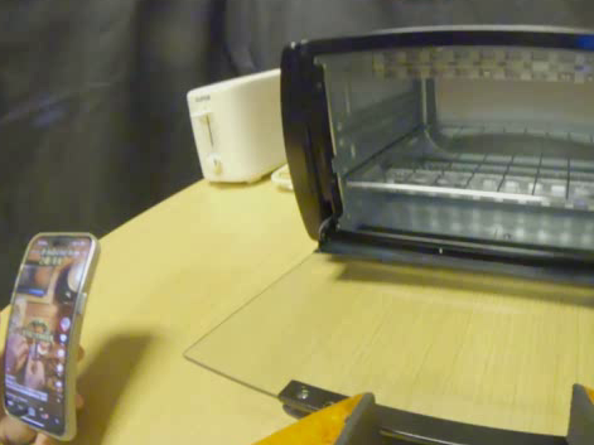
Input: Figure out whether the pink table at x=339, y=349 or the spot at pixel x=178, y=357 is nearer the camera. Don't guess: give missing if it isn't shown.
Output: missing
